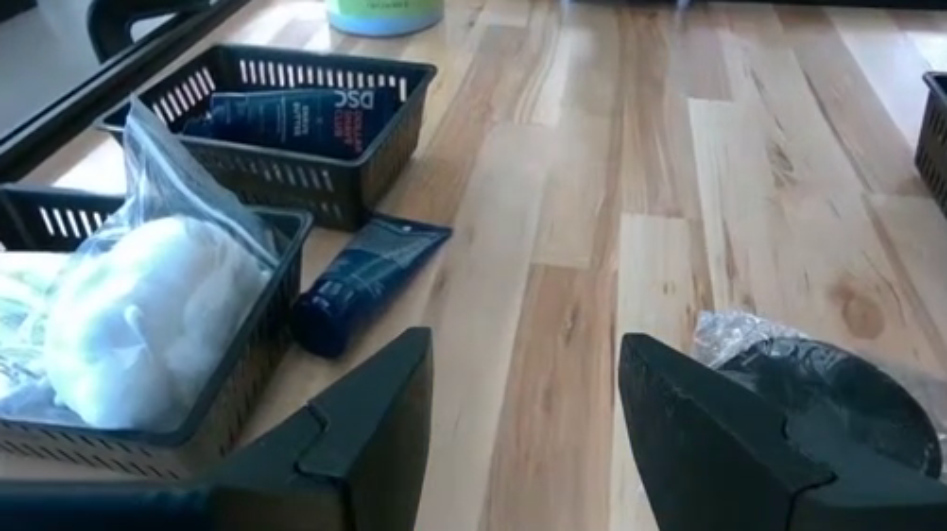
What's the sideways correction so the jaws line up with the blue packet at pixel (x=322, y=123)? Measure in millimeters. A rough figure will do. Answer in a sentence. -> For the fingers to line up with the blue packet at pixel (x=322, y=123), the hand should shift 96 mm to the left.
Going by the picture from the wrist, should the gripper shift up or shift down to point at the blue packet at pixel (x=322, y=123)? Answer in a sentence. -> Seen from the hand camera, aiming at the blue packet at pixel (x=322, y=123) calls for a shift up.
I need the distance from the fingertips to the glossy dark blue tube at pixel (x=388, y=250). Measure in millimeters. A rough figure will do. Answer in a sentence. -> The distance from the fingertips to the glossy dark blue tube at pixel (x=388, y=250) is 196 mm.
What is the depth gap between the gripper fingertips and the blue packet at pixel (x=322, y=123), along the approach direction only? Measure in millimeters. A rough figure will do. Answer in a sentence. -> Along where the gripper points, the separation between its tips and the blue packet at pixel (x=322, y=123) is 260 mm.
